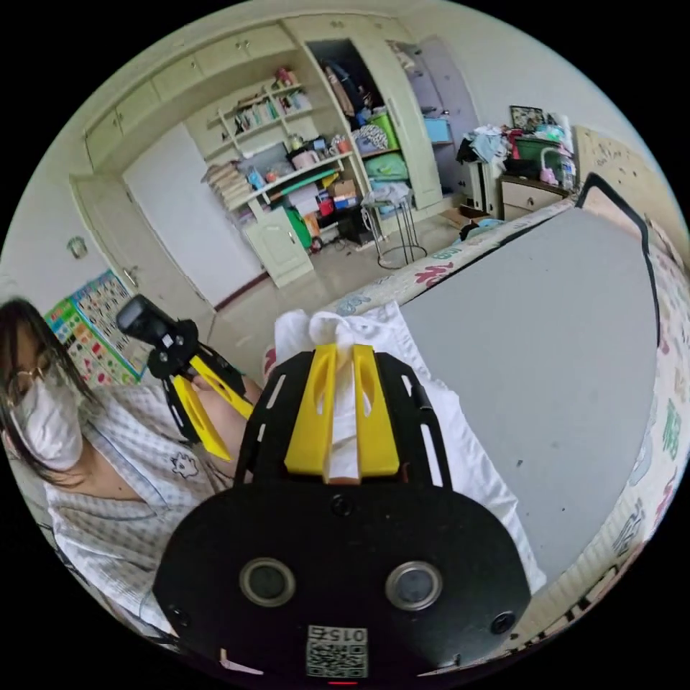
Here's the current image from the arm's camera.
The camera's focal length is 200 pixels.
Question: Please report the distance between the lens and the spot at column 195, row 282.
Answer: 213 centimeters

Question: Give me the depth of the spot at column 394, row 213.
Answer: 193 centimeters

Question: Tell me how far into the scene the spot at column 313, row 253 sits, measured from the camera.
Answer: 232 centimeters

Question: How far from the camera would you say the spot at column 278, row 231 is?
Answer: 170 centimeters

Question: Need depth of the spot at column 245, row 193 from the camera.
Answer: 138 centimeters

Question: Give the depth of the spot at column 382, row 435 relative to the camera.
Answer: 7 centimeters

Question: how far away is the spot at column 394, row 213 from the spot at column 313, row 253
Answer: 107 centimeters

